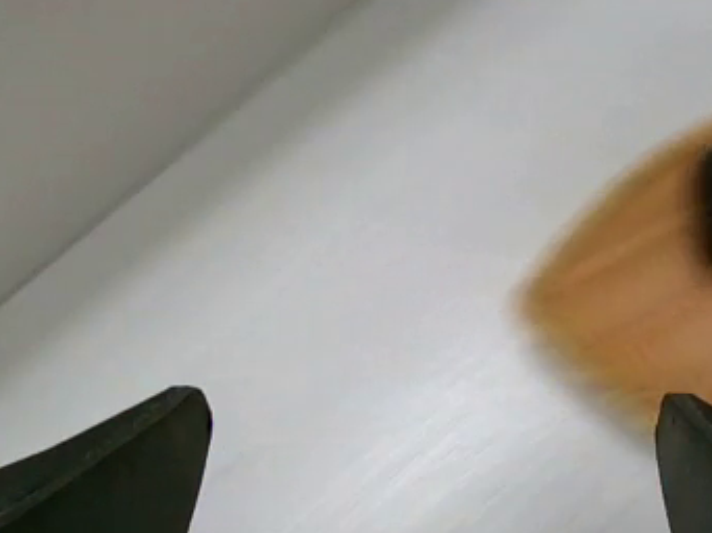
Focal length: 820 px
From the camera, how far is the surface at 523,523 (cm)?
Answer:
37.5 cm, roughly.
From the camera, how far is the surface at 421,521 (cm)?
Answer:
38.9 cm, roughly.
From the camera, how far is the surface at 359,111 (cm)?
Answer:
47.5 cm, roughly.
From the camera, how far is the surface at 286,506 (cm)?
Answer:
41.1 cm, roughly.
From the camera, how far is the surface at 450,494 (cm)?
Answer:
39.0 cm, roughly.
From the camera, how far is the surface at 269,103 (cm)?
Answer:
49.4 cm, roughly.
